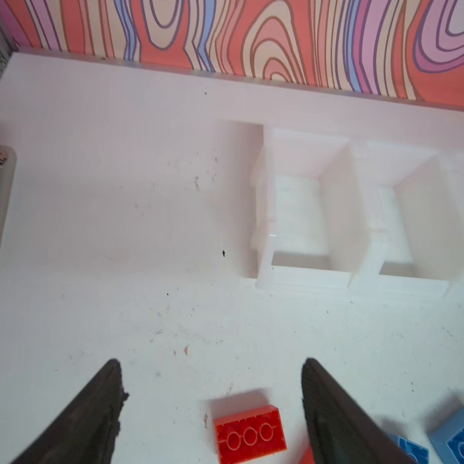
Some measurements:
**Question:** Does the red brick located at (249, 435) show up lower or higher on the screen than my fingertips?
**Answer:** Lower

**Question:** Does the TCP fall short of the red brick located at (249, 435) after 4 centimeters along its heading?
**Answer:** Yes

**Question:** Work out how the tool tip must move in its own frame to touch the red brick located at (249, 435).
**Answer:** 0.037 meters right, 0.190 meters down, 0.077 meters forward

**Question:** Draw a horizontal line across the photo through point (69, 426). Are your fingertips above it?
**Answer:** Yes

